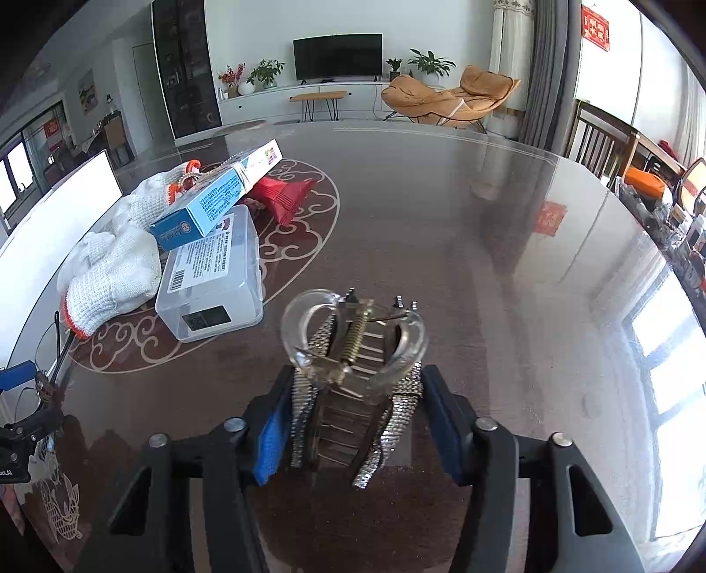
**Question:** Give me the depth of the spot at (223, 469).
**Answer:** 5.6 centimetres

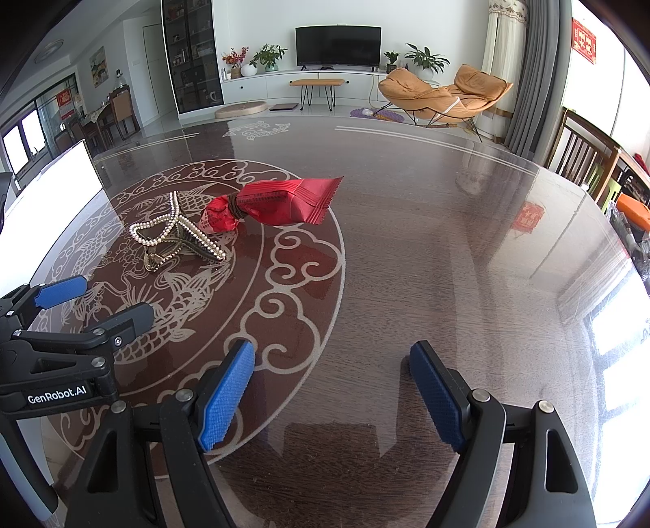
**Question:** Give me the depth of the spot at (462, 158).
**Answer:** 25.1 centimetres

